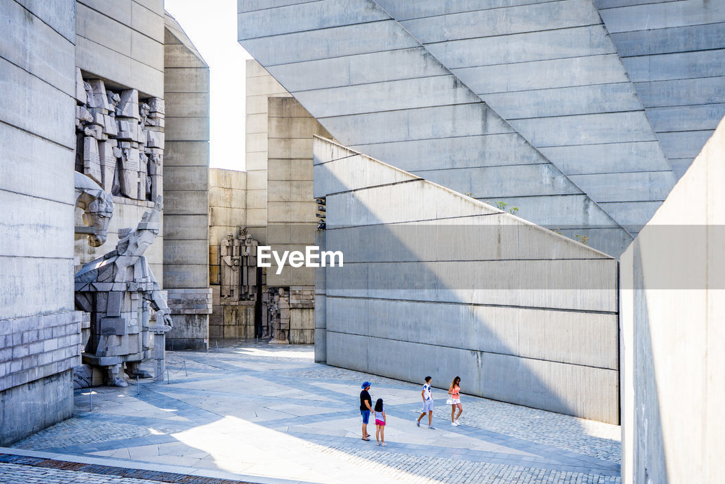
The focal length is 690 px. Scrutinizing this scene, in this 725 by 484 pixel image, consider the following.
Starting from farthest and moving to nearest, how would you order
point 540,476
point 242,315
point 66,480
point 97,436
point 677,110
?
point 242,315
point 677,110
point 97,436
point 540,476
point 66,480

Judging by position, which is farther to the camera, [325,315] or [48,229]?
[325,315]

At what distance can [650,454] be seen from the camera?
5371mm

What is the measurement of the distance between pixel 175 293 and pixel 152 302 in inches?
400

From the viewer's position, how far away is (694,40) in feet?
73.9

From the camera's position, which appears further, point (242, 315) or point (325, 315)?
point (242, 315)

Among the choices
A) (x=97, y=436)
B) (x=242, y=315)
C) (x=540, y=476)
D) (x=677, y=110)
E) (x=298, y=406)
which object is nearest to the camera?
(x=540, y=476)

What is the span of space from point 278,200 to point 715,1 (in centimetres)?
2045

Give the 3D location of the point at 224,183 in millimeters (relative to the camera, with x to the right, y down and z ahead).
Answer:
(-7756, -3275, 38794)

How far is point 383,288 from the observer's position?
21766mm

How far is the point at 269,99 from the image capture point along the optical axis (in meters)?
33.8

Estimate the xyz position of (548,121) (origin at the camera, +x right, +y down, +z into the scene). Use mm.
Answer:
(6170, -3992, 22968)

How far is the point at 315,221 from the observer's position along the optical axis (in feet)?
114

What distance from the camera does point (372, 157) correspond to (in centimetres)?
2404

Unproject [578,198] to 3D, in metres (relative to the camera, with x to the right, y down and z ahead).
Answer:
(6.96, -1.40, 22.17)

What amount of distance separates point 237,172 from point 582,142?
22260 millimetres

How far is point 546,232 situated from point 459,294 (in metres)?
3.30

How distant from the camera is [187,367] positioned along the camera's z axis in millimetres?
24628

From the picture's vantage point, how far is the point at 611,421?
14.9 m

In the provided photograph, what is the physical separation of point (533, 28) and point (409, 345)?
11.5 metres

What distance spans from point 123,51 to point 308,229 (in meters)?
12.1

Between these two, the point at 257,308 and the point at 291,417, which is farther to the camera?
the point at 257,308

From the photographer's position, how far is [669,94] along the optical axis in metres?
22.8
